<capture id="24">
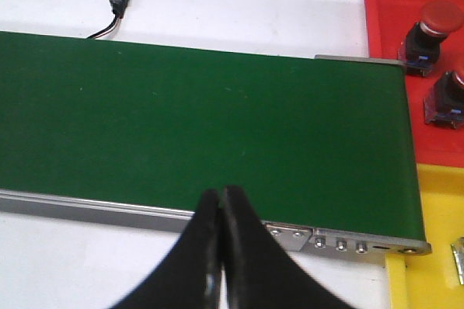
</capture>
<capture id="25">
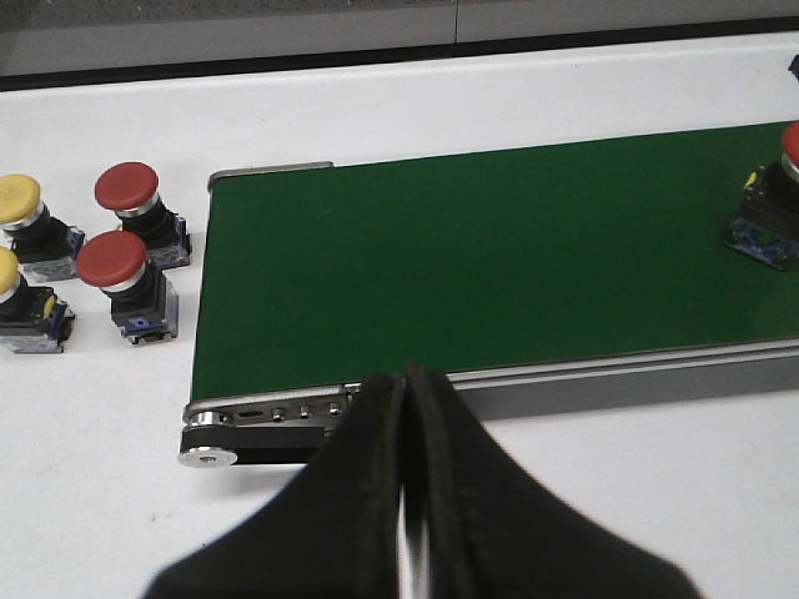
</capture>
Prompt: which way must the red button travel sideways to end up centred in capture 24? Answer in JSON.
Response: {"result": "left"}

